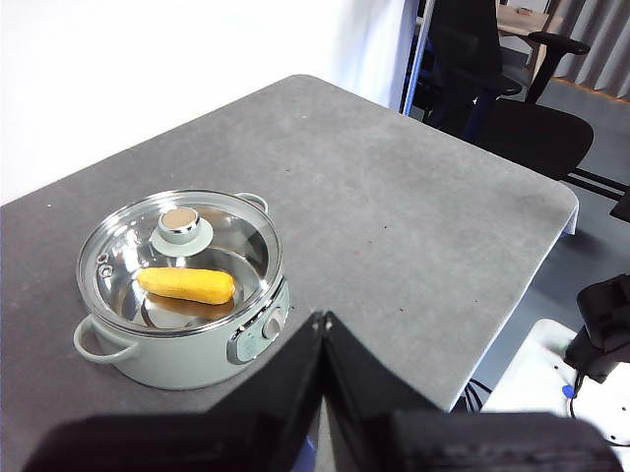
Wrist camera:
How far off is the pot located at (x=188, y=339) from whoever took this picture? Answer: around 0.475 m
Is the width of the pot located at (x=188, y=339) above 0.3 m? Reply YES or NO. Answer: NO
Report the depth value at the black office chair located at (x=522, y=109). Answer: around 1.851 m
